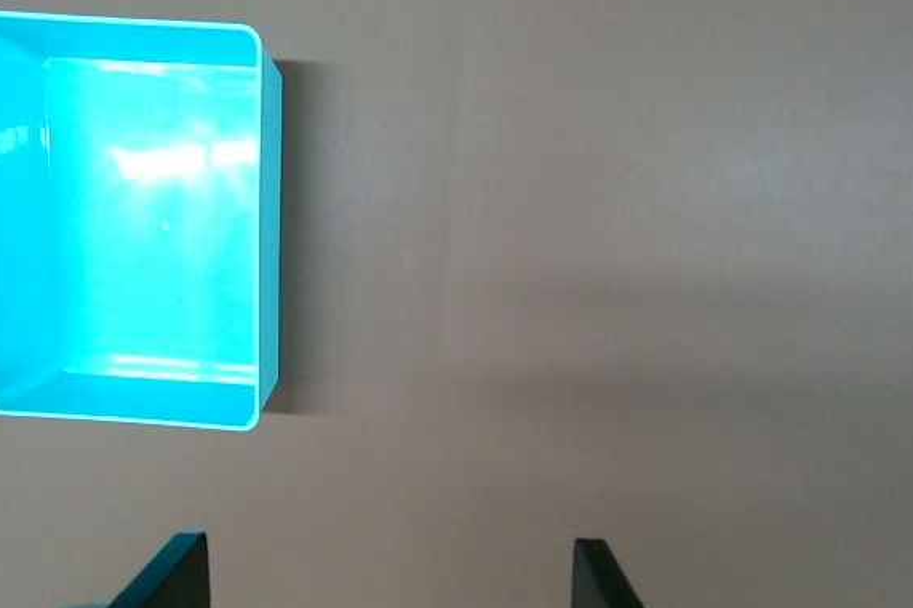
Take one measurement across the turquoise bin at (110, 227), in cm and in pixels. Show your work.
True size ≈ 32.5 cm
Opposite edges: (109, 420), (113, 20)
Size in pixels = √((113 − 109)² + (420 − 20)²) = 400 px
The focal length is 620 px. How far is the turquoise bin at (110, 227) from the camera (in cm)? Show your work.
Depth = focal length × true size / size in pixels = 620 × 32.5 / 400 = 50.4 cm
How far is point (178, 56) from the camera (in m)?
0.543
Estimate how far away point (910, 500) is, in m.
0.634
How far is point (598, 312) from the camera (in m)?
0.600
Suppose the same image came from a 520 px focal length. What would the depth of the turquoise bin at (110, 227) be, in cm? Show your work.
Depth = focal length × true size / size in pixels = 520 × 32.5 / 400 = 42.2 cm
